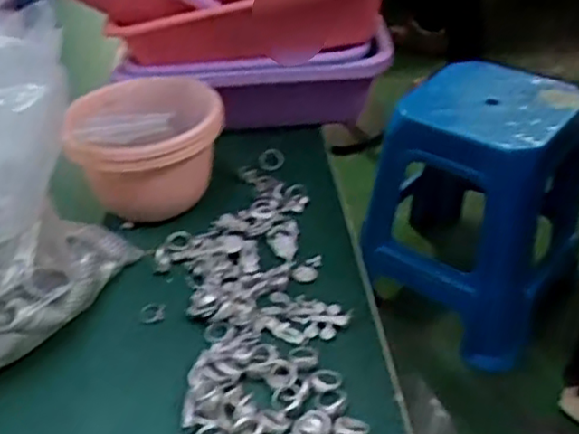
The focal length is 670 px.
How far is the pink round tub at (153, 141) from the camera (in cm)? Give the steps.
Edges: (62, 129), (223, 129)
True size ≈ 15.1 cm
Size in the image = 223 - 62 = 161 px
Distance from the camera = focal length * true size / size in the image = 670 * 15.1 / 161 = 62.8 cm
